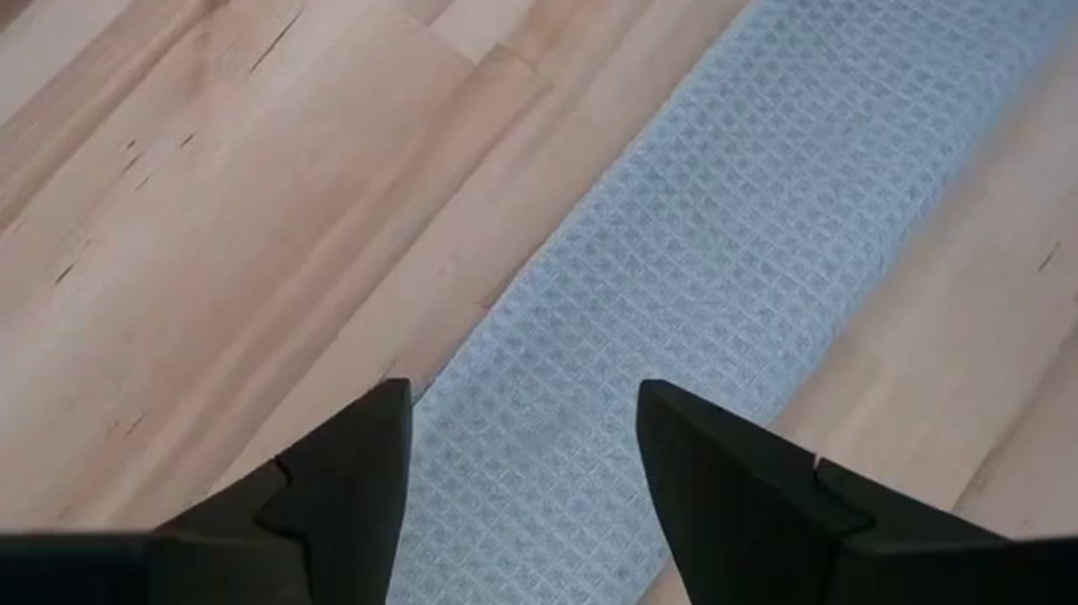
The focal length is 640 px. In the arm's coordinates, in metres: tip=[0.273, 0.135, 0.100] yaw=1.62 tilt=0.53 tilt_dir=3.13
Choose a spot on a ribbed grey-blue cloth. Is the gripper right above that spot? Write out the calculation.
Ribbed grey-blue cloth: pixel (695, 283)
Going straight down, the gripper lands at: (489, 417)
Offset right in the picture ≈ 0.074 m
Offset up in the picture ≈ 0.047 m
Picture right, in the arm's axes = (cos(yaw), sin(yaw)) = (cos(1.62), sin(1.62)) = (-0.049, 0.999)
Picture up, in the arm's axes = (-sin(yaw), cos(yaw)) = (-0.999, -0.049)
Move = offset right × picture right + offset up × picture up = 0.074 × (-0.049, 0.999) + 0.047 × (-0.999, -0.049) = (-0.051, 0.072) m
Goal = tip + move = (0.273, 0.135) + (-0.051, 0.072) = (0.222, 0.207) m
Length of the move = √((-0.051)² + 0.072²) = 0.088 m
Lined up (within 0.02 m)? 0.088 ≥ 0.02, so no
